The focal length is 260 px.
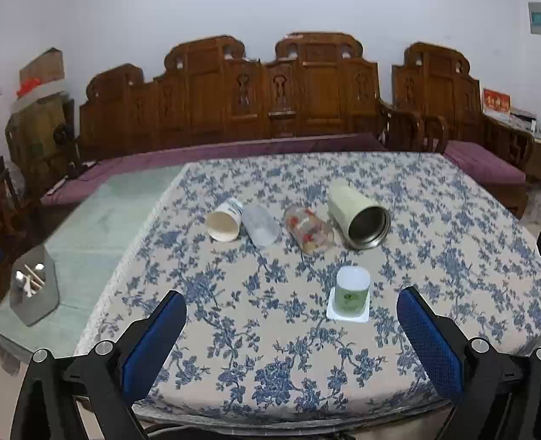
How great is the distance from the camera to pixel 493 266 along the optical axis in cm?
37.3

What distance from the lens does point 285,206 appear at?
619 millimetres

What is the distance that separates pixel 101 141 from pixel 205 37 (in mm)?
1026

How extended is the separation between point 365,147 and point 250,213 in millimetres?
967

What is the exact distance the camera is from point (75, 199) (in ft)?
3.635

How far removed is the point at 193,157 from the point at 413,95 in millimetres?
1378

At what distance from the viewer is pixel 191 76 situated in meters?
1.408

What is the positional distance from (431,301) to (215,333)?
0.335m

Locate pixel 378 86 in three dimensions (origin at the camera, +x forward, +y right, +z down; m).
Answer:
(1.366, 0.651, -0.821)

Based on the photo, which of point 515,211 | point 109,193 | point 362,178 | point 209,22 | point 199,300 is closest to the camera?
point 199,300

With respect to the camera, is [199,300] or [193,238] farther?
[193,238]

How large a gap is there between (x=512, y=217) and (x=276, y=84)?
136.3 cm

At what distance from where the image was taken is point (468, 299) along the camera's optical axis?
0.329 meters

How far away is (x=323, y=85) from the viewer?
138.2 cm

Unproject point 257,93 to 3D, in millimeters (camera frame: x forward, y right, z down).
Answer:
(1428, -90, -746)

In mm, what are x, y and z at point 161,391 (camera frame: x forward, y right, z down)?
(270, -148, 223)

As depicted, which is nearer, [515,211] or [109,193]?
[109,193]

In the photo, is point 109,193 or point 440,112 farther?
point 440,112

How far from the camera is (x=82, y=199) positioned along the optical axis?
3.628 ft

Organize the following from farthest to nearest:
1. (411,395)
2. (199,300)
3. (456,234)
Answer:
(456,234)
(199,300)
(411,395)

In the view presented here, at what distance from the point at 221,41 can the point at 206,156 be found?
2.414 feet

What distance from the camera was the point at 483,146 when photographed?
129.8cm

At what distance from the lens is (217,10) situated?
3.998ft
